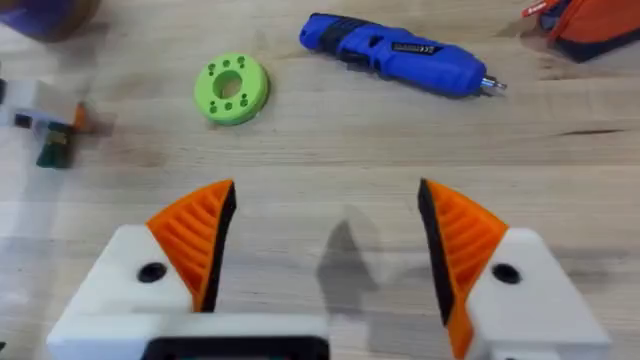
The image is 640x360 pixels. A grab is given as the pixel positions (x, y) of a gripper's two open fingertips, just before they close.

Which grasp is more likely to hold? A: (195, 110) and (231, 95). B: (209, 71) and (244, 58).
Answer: A

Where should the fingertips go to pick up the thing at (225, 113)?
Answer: [[234, 91], [267, 61]]

